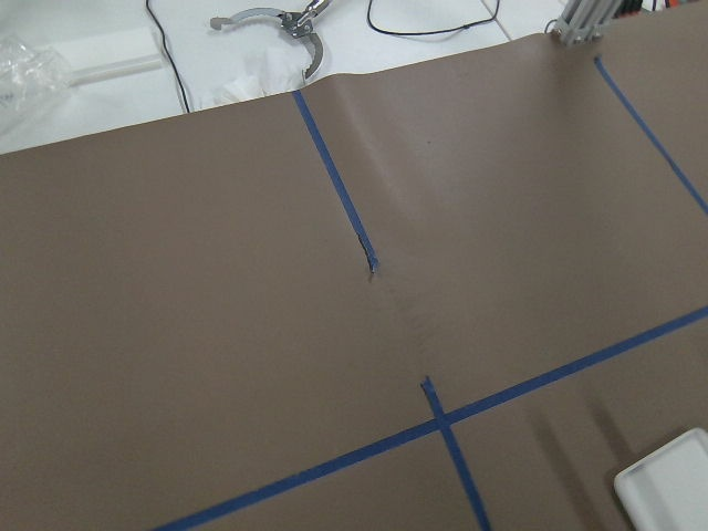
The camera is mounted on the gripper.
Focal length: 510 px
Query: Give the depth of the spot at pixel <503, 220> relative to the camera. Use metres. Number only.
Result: 0.555
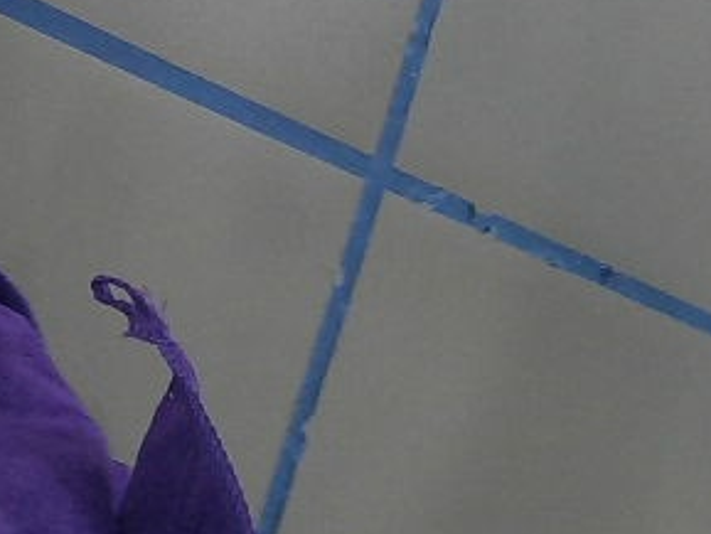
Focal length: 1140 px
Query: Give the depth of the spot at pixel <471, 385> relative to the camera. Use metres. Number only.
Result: 0.487
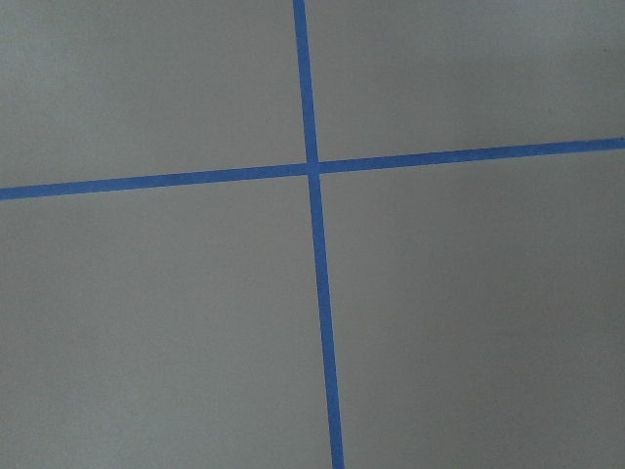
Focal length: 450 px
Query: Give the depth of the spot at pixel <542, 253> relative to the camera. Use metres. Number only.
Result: 0.386
